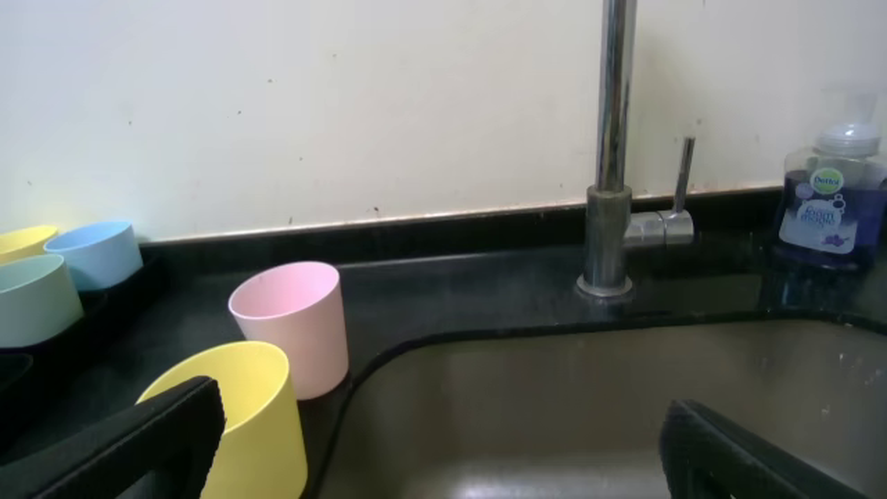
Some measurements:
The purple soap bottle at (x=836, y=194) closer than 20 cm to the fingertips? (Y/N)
N.

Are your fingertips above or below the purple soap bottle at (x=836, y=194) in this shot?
Below.

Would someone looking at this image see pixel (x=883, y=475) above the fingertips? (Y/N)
N.

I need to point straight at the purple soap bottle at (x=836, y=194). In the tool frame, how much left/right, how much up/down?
Right 32.9 cm and down 6.1 cm.

